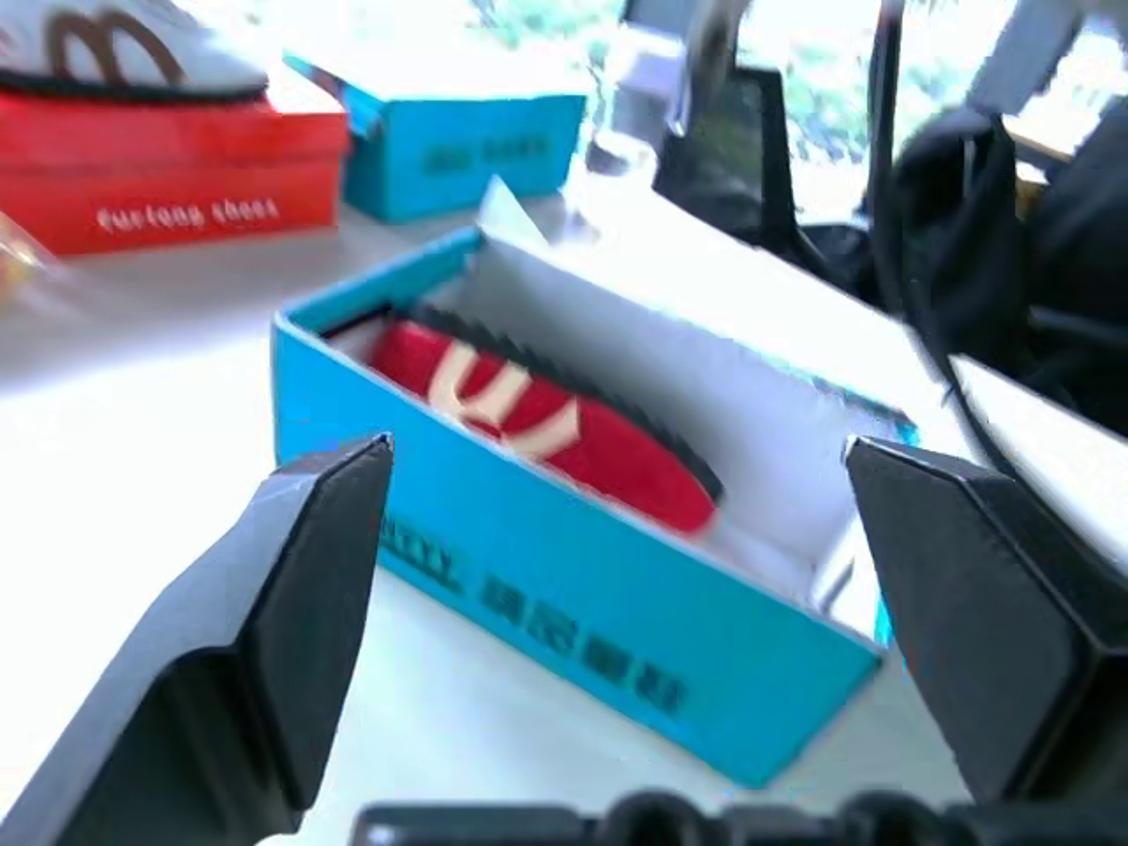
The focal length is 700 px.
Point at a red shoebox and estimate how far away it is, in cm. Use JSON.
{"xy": [99, 177], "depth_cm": 27.7}
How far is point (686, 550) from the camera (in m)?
0.167
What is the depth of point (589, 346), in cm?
28.0
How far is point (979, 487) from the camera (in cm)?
7.7
